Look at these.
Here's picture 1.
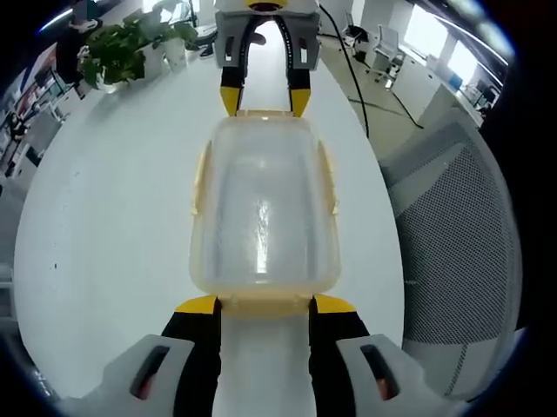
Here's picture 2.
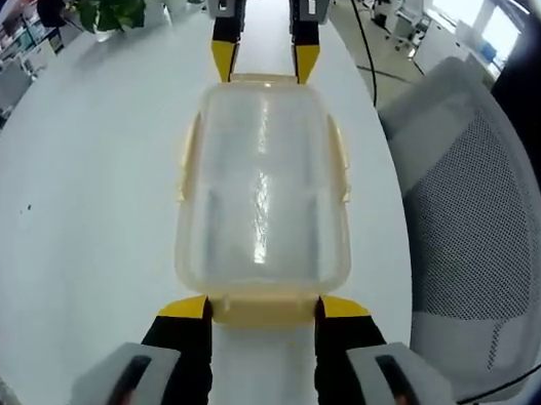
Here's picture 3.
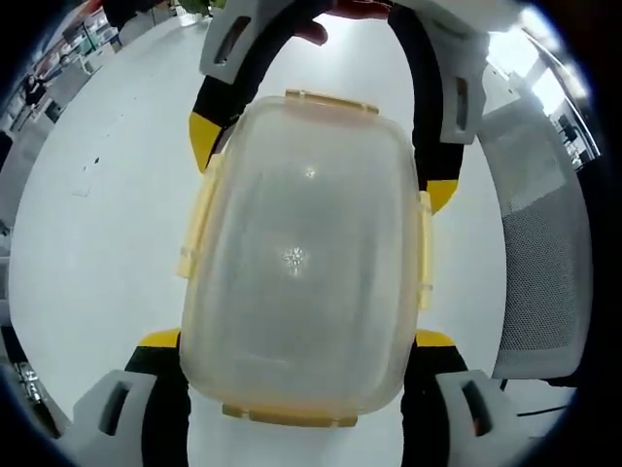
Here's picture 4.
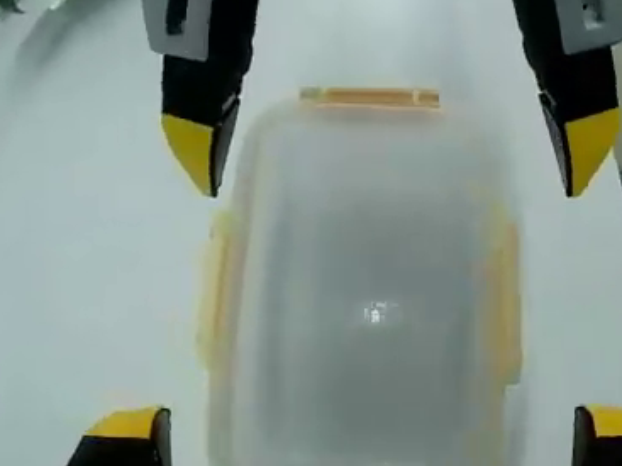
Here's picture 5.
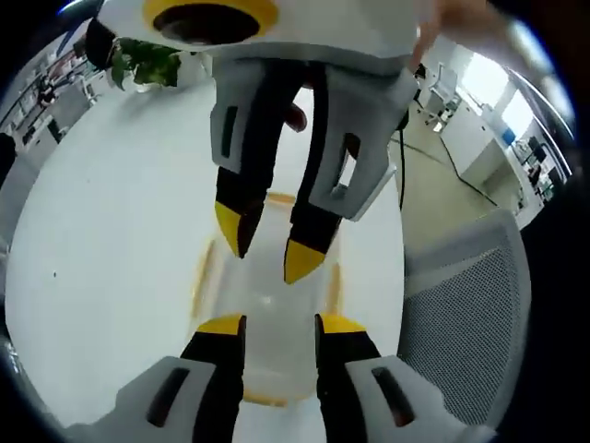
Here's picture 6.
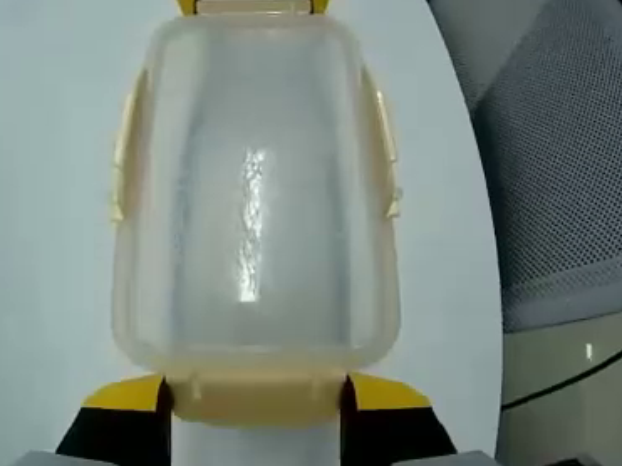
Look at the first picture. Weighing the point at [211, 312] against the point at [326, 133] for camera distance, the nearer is the point at [211, 312].
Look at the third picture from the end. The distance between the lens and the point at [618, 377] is 145 millimetres.
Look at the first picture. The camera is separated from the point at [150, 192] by 219 millimetres.
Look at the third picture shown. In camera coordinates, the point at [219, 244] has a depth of 91 millimetres.
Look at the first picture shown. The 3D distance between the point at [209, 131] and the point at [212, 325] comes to 277 millimetres.
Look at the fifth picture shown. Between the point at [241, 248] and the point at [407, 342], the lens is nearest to the point at [241, 248].
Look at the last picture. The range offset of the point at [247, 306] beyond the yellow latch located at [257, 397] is 75 millimetres.
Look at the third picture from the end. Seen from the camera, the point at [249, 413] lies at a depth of 186 millimetres.
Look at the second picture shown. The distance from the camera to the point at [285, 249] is 191 millimetres.
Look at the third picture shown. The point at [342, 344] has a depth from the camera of 83 millimetres.
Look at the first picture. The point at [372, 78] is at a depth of 2185 millimetres.
